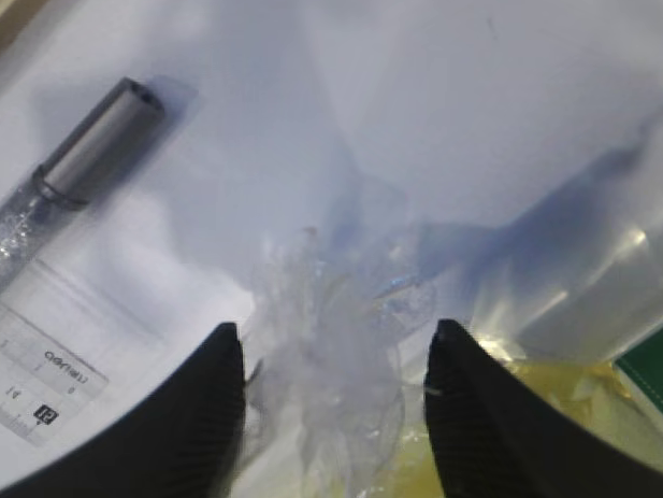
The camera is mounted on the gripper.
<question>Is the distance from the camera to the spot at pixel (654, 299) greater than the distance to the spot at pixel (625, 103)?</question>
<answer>Yep.</answer>
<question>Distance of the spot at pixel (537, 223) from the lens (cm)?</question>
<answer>14.5 centimetres.</answer>
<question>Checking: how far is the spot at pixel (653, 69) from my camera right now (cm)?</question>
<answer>13.1 centimetres.</answer>
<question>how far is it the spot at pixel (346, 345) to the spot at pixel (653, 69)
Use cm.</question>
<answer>10.5 centimetres.</answer>
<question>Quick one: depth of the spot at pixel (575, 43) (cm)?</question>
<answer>12.8 centimetres.</answer>
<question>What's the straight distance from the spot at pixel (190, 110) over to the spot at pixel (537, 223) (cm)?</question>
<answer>9.7 centimetres.</answer>
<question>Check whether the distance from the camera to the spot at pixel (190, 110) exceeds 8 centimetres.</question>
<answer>Yep.</answer>
